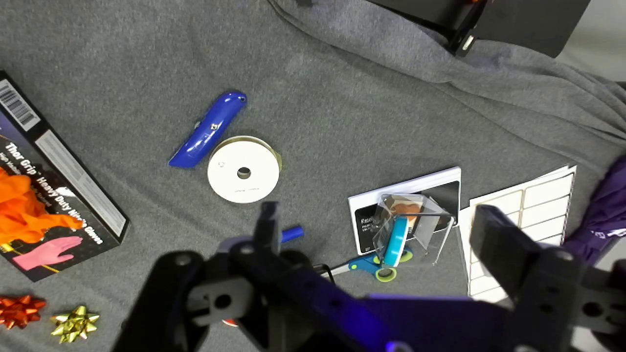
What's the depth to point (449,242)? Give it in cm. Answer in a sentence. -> The camera is separated from point (449,242) by 71.1 cm.
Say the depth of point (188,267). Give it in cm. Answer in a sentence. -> Point (188,267) has a depth from the camera of 10.4 cm.
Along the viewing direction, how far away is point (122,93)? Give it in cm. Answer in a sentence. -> In camera coordinates, point (122,93) has a depth of 45.3 cm.
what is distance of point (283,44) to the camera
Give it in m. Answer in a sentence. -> Along the camera's viewing axis, point (283,44) is 0.464 m out.
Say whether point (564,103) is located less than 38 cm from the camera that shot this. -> No.
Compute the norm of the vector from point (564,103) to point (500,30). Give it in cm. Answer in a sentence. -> The distance of point (564,103) from point (500,30) is about 18.9 cm.
